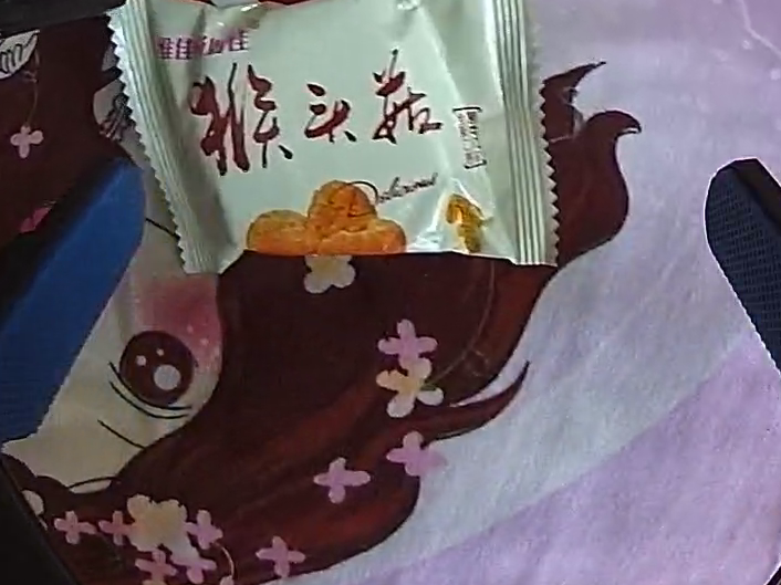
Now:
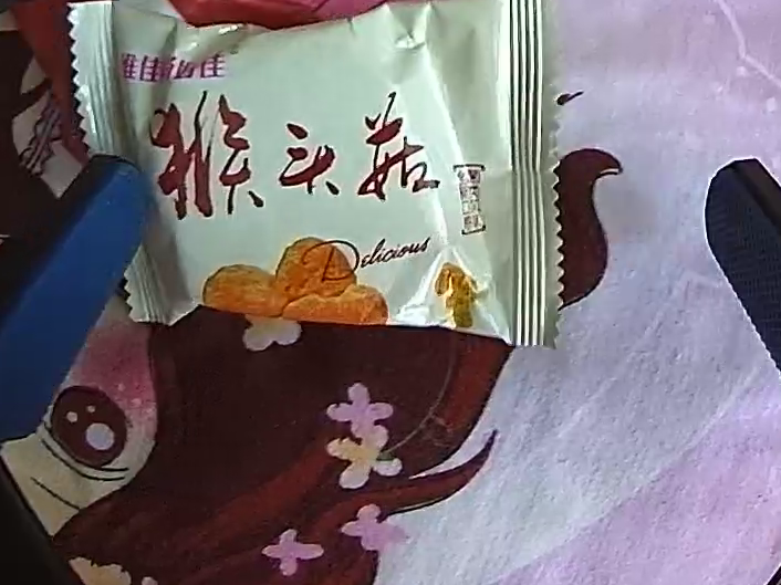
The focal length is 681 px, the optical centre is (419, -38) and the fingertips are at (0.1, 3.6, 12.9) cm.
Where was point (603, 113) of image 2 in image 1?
[623, 80]
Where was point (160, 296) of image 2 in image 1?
[208, 248]
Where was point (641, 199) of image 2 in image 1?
[657, 154]
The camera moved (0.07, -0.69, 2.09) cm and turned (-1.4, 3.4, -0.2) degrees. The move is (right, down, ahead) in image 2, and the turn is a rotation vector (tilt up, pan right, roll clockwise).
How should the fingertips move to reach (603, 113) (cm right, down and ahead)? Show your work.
In image 1: (623, 80)
Lens distortion: small
With the camera's turn undone = (623, 80) rotated by (1.4, -3.4, 0.2) degrees = (579, 62)
Shift in y = 62 - 113 = -51 px
Pixels from centre = 62 - (-38) = 100 px
Depth = (focal length · move down - pixels from centre · move ahead) / shift = (681 · (-0.69) - 100 · 2.09) / (-51) = (-469.89 - 209) / (-51) = -678.89 / (-51) = 13.3 cm
Right of the camera ≈ 3.7 cm
Down from the camera ≈ 3.1 cm
Offset = (right, down, depth) - fingertips = (3.7, 3.1, 13.3) - (0.1, 3.6, 12.9) = (3.6, -0.5, 0.4) cm
Is that point where the fingertips would close? maybe
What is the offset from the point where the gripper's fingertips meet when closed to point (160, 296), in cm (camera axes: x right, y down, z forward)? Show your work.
In image 1: (208, 248)
Lens distortion: too large to triangulate
Depth by eye ≈ 11.1 cm
Right of the camera ≈ -4.9 cm
Down from the camera ≈ 6.3 cm
Offset = (right, down, depth) - fingertips = (-4.9, 6.3, 11.1) - (0.1, 3.6, 12.9) = (-5.0, 2.7, -1.8) cm
Is that point where the fingertips would close? no
